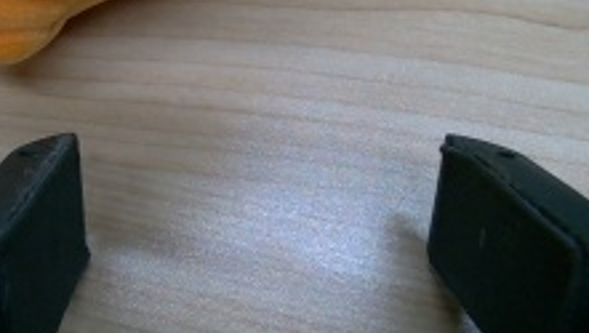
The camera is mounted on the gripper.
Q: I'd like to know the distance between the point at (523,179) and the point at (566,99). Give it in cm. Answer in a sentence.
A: From the point at (523,179) to the point at (566,99) it is 6 cm.
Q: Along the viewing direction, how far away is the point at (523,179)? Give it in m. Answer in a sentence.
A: Relative to the camera, the point at (523,179) sits at a depth of 0.08 m.
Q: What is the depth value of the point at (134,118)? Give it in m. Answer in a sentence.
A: The point at (134,118) sits 0.12 m from the camera.
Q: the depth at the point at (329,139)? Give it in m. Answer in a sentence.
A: In this image, the depth of the point at (329,139) is roughly 0.12 m.
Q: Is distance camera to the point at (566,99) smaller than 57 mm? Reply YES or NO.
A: NO.
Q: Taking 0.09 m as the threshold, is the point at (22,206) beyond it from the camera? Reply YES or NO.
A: NO.
